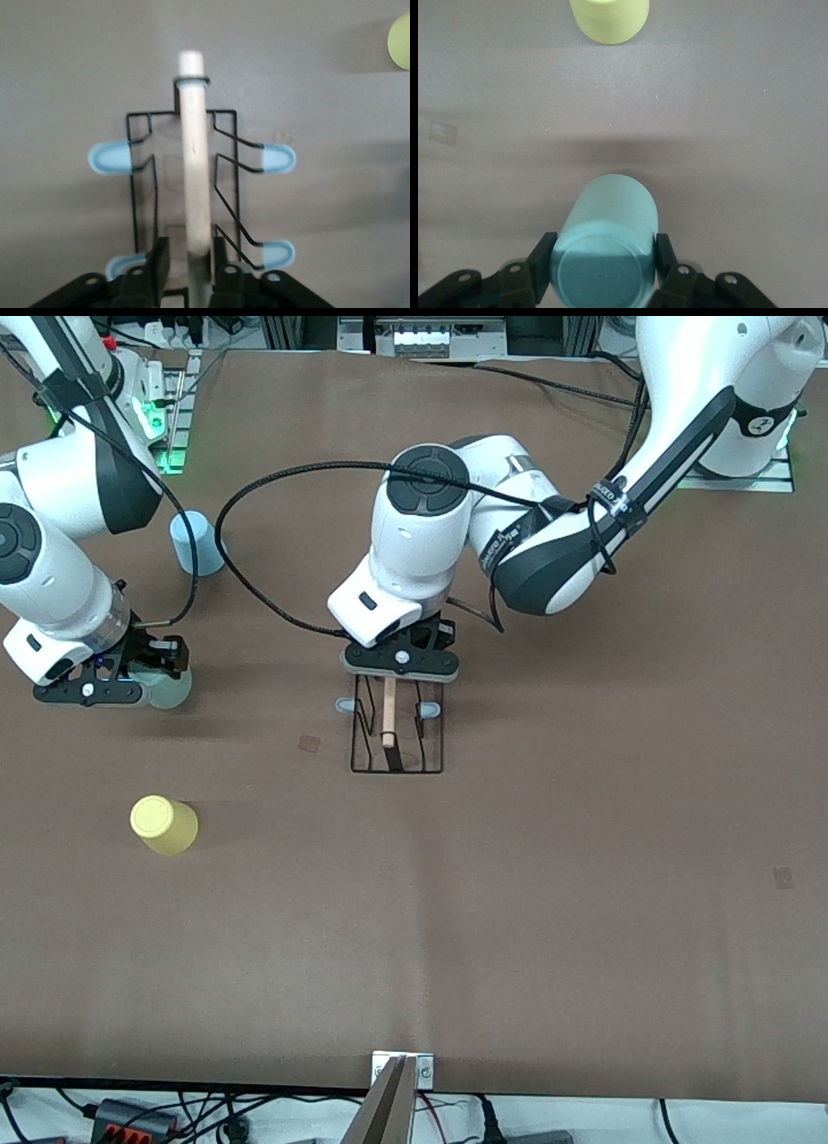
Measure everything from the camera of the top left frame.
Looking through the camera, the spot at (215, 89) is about 30.7cm away.
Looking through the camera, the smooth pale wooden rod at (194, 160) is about 14.4cm away.
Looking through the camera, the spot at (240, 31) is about 30.5cm away.
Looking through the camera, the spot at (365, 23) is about 32.2cm away.
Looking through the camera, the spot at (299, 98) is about 32.0cm away.
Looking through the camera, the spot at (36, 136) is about 28.9cm away.
